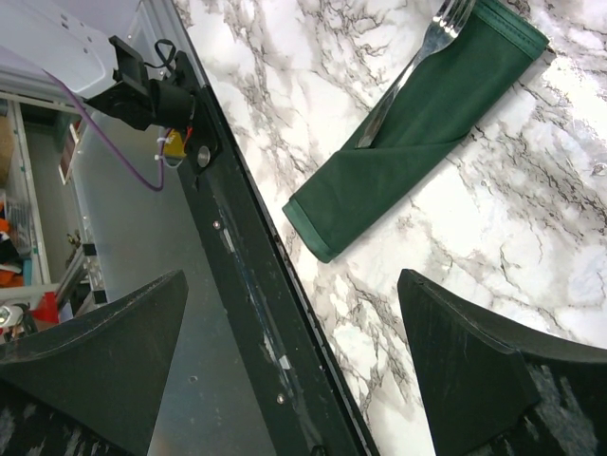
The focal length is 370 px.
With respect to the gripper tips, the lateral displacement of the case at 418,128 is 3.9 in to the right.
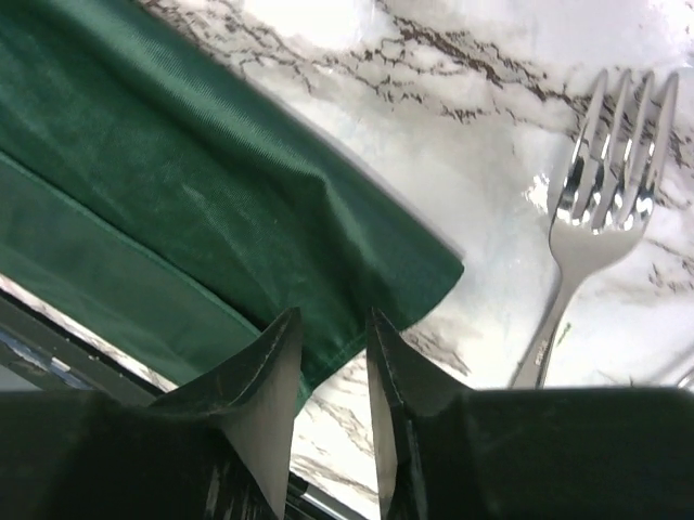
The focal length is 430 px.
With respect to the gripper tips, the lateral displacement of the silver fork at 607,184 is 3.2 in to the right.
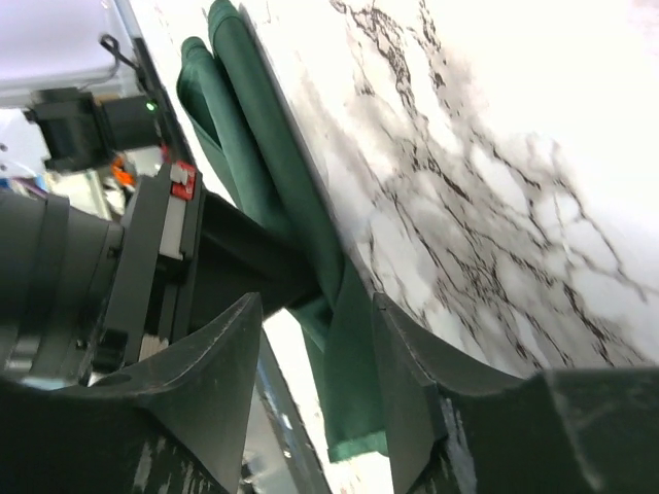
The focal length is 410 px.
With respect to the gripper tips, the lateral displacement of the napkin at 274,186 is 0.9 in to the left.
